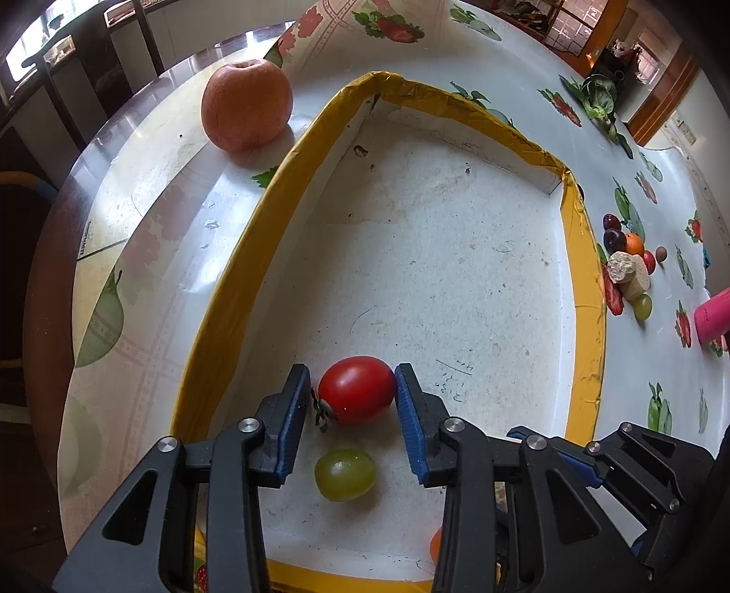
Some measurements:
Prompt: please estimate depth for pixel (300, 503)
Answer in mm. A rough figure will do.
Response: I'd estimate 106 mm.

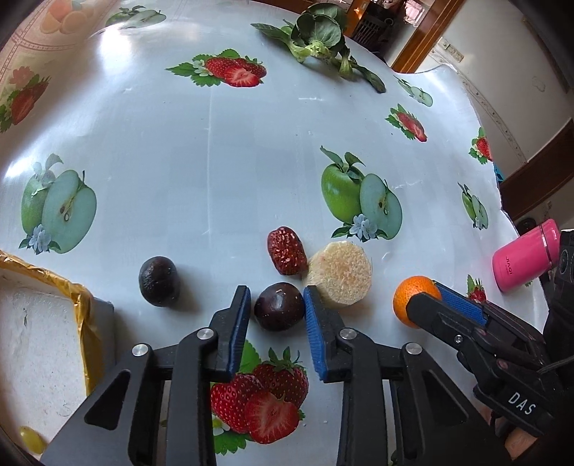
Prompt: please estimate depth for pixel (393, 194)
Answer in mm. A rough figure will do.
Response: I'd estimate 189 mm.

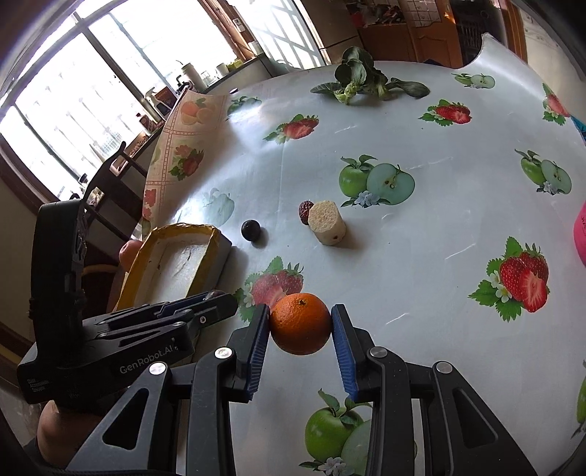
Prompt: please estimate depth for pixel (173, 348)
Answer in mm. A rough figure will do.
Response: I'd estimate 96 mm.

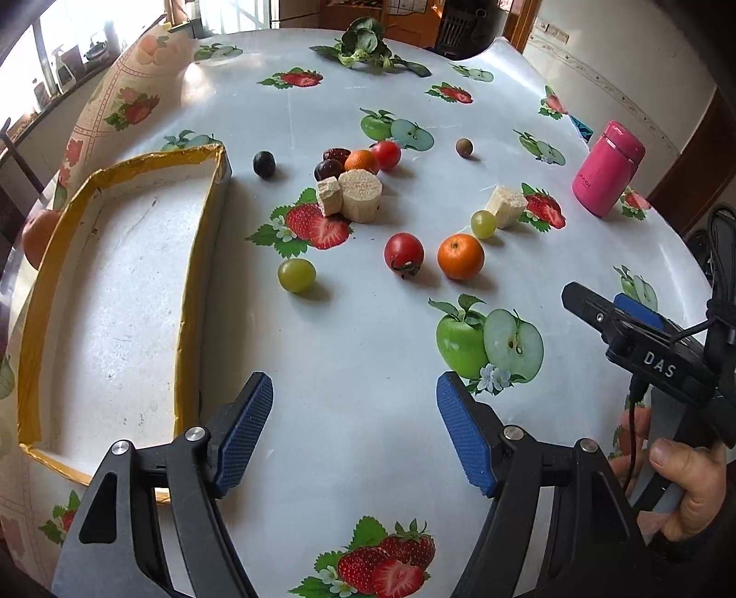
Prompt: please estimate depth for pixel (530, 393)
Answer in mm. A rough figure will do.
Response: I'd estimate 169 mm.

